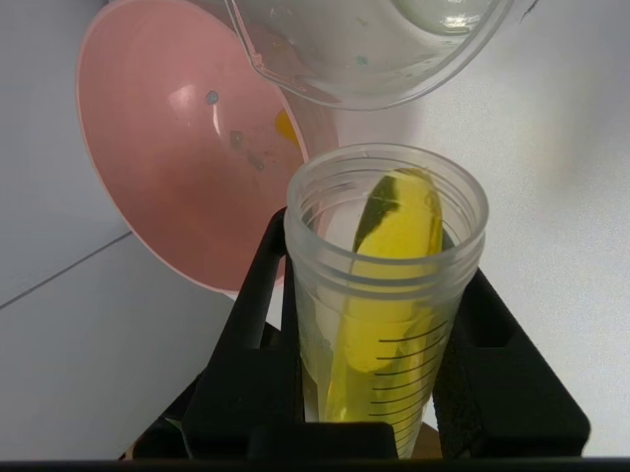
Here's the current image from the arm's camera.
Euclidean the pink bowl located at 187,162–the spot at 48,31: 0.11 m
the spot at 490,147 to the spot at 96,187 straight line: 0.30 m
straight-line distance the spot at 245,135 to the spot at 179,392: 0.59 m
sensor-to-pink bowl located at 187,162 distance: 0.28 m
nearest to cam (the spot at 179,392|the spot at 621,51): the spot at 621,51
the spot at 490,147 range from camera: 0.21 m
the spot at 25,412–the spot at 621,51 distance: 0.52 m
